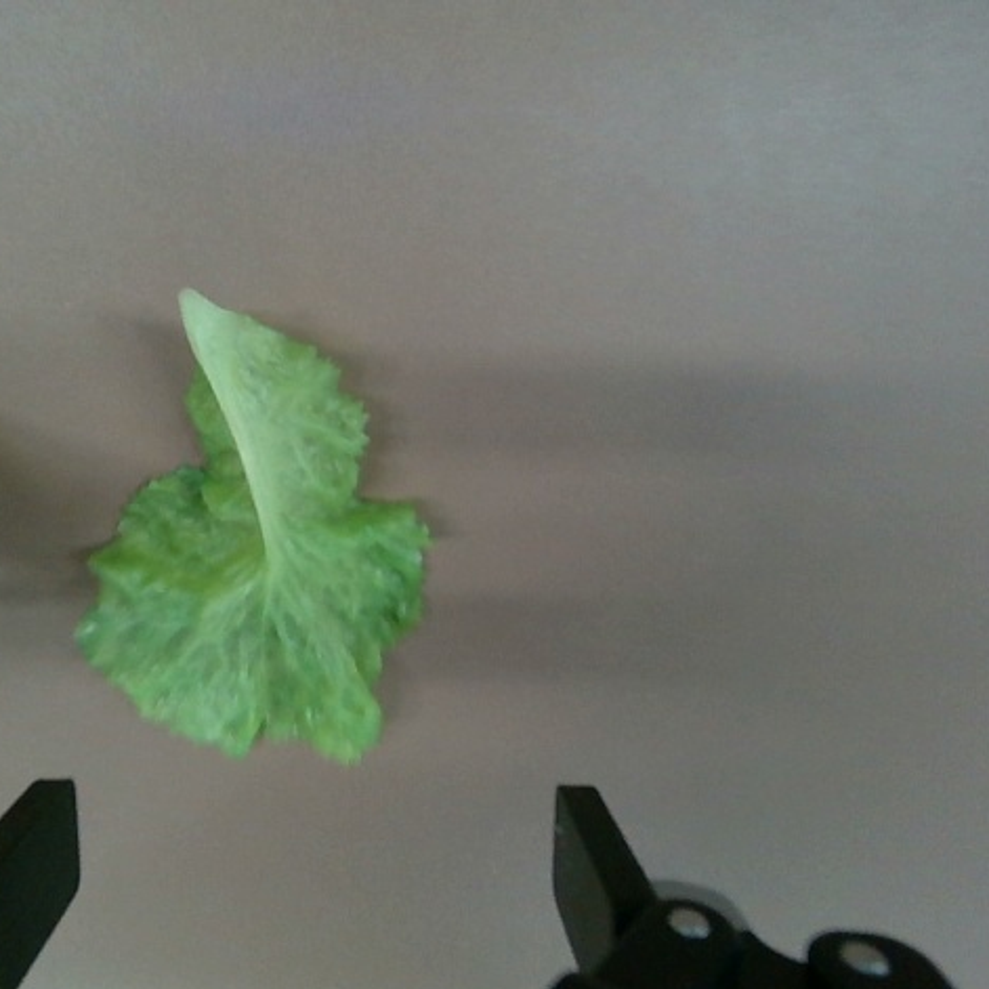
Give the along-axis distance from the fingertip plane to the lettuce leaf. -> 0.107 m
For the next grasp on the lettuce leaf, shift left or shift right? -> Left
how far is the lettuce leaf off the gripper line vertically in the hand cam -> 0.021 m up
